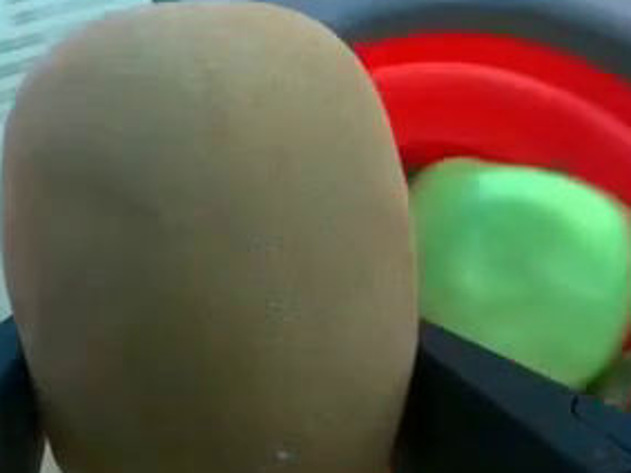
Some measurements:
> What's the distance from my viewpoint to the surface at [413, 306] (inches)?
3.5 inches.
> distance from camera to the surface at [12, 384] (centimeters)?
8.0 centimeters.
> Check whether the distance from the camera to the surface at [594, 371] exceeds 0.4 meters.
No.
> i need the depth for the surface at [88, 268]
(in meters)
0.078 meters.
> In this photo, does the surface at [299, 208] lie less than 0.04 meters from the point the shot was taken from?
No.
